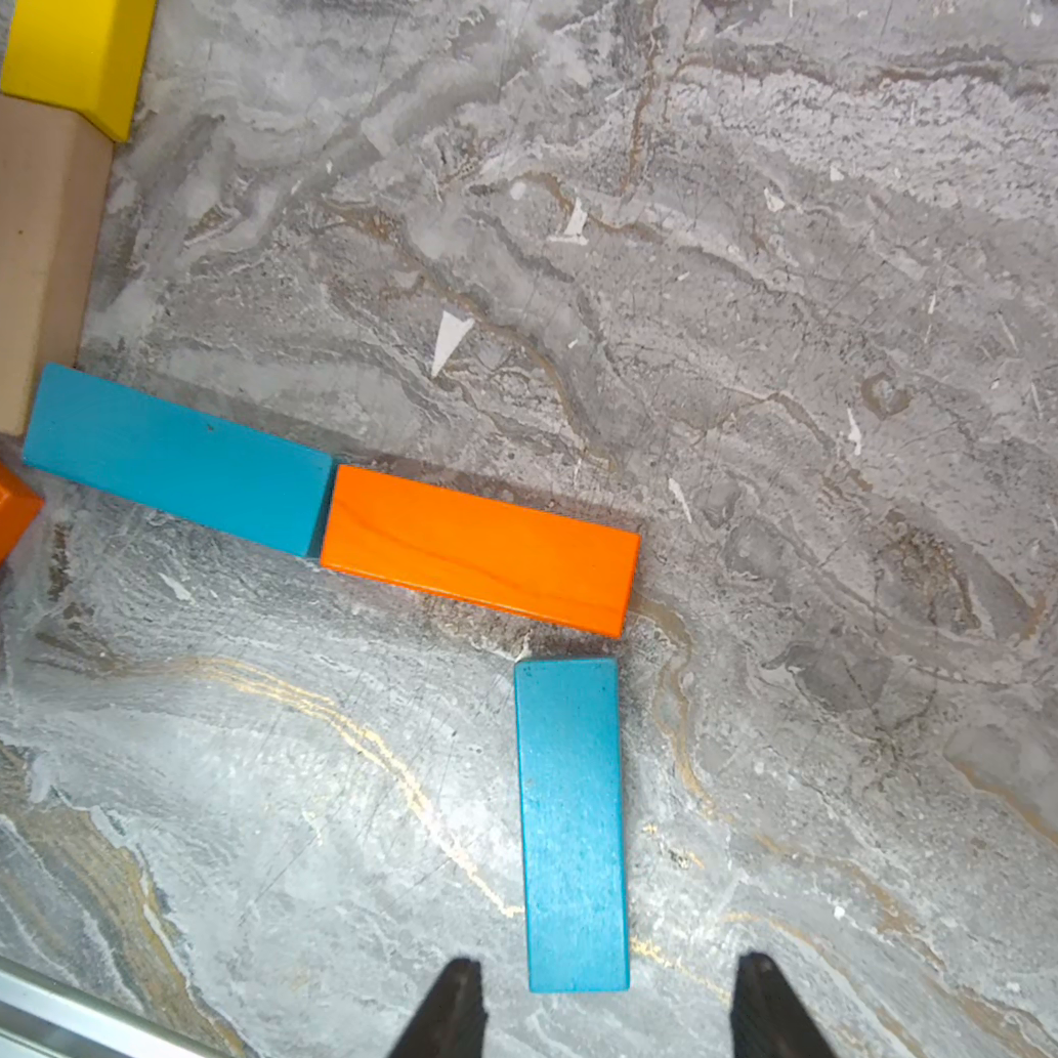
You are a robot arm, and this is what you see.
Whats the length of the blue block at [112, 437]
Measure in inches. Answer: 3.6 inches
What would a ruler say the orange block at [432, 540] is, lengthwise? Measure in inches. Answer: 3.5 inches
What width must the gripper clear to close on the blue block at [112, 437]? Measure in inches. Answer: 1.1 inches
